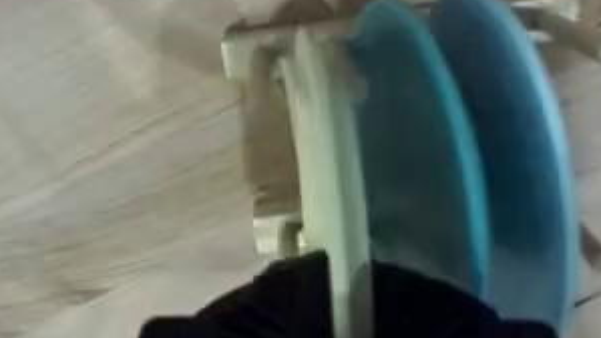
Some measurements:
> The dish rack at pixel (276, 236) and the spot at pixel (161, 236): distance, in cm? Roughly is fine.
5 cm
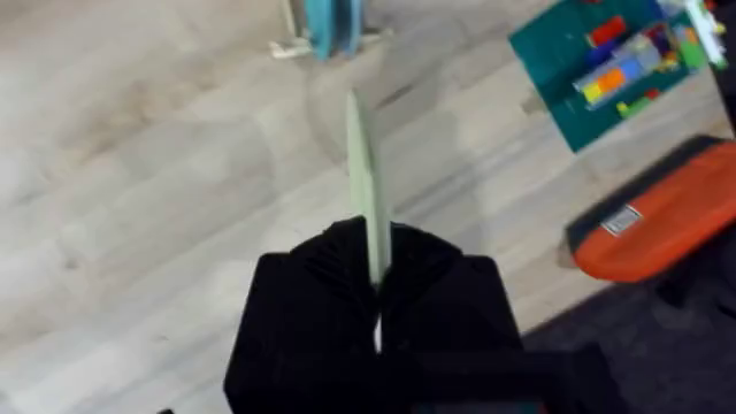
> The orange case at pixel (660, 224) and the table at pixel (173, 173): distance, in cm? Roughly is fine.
53 cm
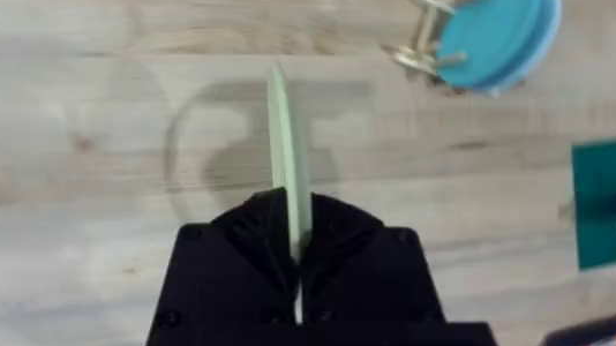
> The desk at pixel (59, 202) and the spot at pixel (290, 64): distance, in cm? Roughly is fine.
26 cm
